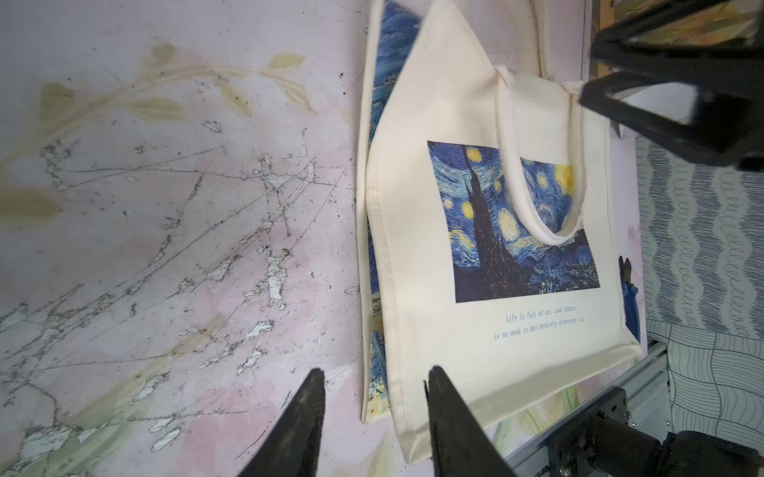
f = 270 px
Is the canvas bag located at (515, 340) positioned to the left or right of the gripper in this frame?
Hmm, right.

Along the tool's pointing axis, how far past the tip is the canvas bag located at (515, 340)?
11.2 centimetres.

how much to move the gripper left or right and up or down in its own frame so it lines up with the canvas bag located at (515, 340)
Go 12.6 centimetres right and 10.4 centimetres down.

